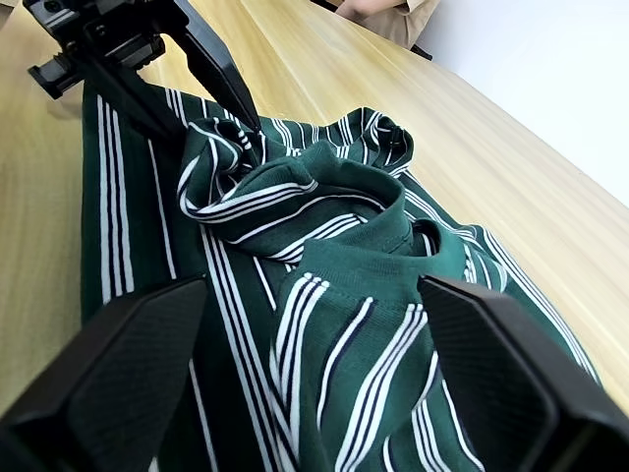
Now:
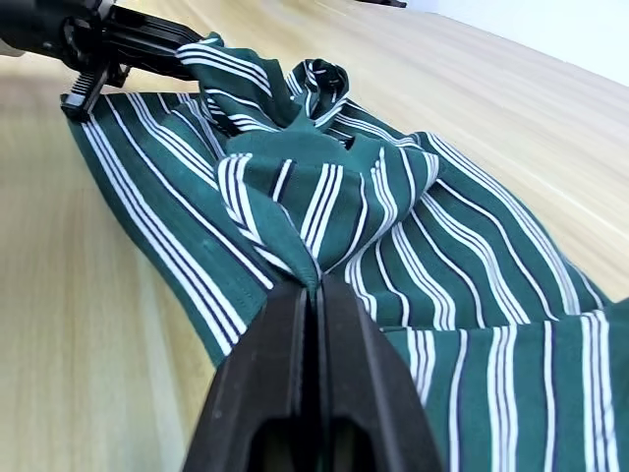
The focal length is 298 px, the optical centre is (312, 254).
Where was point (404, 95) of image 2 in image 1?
[443, 166]
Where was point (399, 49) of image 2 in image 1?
[433, 110]
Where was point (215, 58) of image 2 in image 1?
moved
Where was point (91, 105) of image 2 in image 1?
moved
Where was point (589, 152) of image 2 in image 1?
[599, 267]
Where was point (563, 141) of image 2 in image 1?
[578, 250]
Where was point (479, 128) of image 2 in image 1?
[510, 219]
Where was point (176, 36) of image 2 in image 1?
moved
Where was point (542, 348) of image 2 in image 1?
out of view
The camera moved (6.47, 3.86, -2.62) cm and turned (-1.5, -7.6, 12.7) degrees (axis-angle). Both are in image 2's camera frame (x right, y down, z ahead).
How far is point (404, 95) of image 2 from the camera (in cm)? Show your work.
Match in image 1: (443, 166)
Lens distortion: small
Without the rotation = (443, 166) rotated by (1.5, 7.6, -12.7) degrees = (469, 118)
Shift in x = 469 - 404 = 65 px
Pixels from centre = 469 - 312 = 157 px
Depth = (focal length · move right - pixels from centre · move ahead) / shift = (298 · 6.47 - 157 · (-2.62)) / 65 = (1928.06 - (-411.34)) / 65 = 2339.4 / 65 = 36.0 cm
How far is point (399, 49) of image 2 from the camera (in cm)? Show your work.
Match in image 1: (433, 110)
Lens distortion: small
Without the rotation = (433, 110) rotated by (1.5, 7.6, -12.7) degrees = (445, 62)
Shift in x = 445 - 399 = 46 px
Pixels from centre = 445 - 312 = 133 px
Depth = (focal length · move right - pixels from centre · move ahead) / shift = (298 · 6.47 - 133 · (-2.62)) / 46 = (1928.06 - (-348.46)) / 46 = 2276.52 / 46 = 49.5 cm
